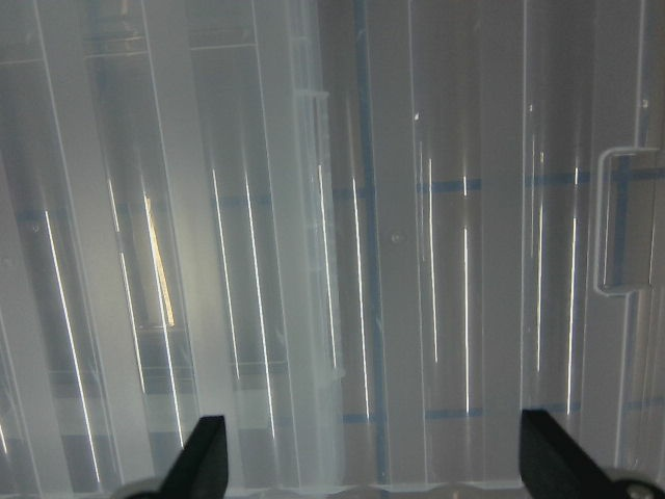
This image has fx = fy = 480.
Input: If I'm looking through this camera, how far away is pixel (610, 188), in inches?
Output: 18.0 in.
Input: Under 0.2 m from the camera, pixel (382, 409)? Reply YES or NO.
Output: NO.
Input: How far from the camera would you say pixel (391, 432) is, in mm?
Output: 517 mm.
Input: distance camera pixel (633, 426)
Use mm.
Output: 510 mm.
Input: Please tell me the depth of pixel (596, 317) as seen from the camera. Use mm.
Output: 484 mm.
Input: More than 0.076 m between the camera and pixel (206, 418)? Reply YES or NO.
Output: YES.
